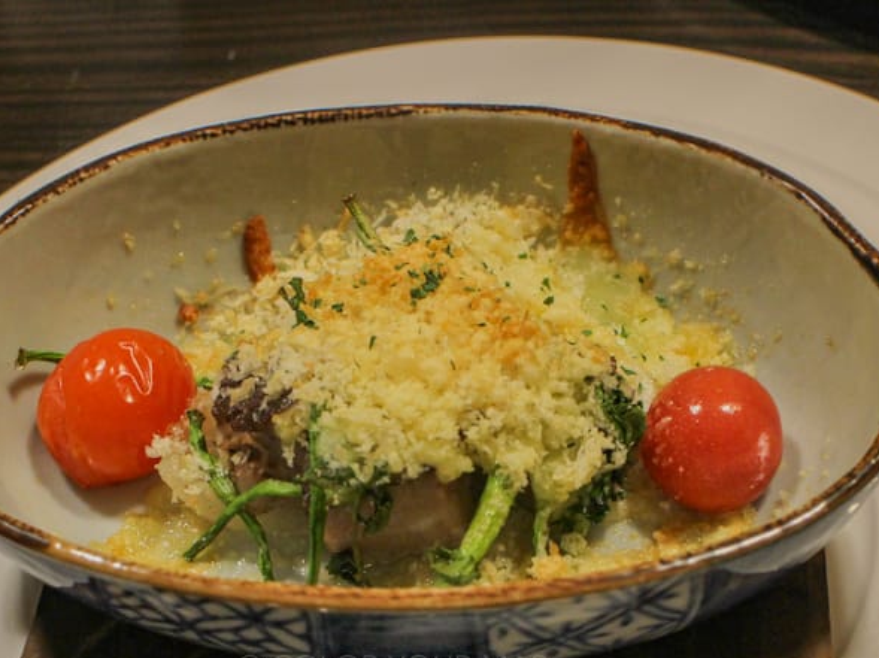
Query: The toasted cracker shard at pixel (584, 200) is how far from the camera (centimetres)?
Result: approx. 30.1 cm
Query: The braised beef chunk at pixel (251, 430) is how far from the camera (centimetres)?
Result: approx. 25.7 cm
Query: The green leafy vegetable at pixel (315, 497) is how far from the camera (centimetres)?
Result: approx. 24.5 cm
Query: The red cherry tomato at pixel (112, 405) is how far from the camera (centimetres)?
Result: approx. 27.4 cm
Query: Pixel (412, 143) is how far from the camera (centimetres)?
Result: approx. 30.6 cm
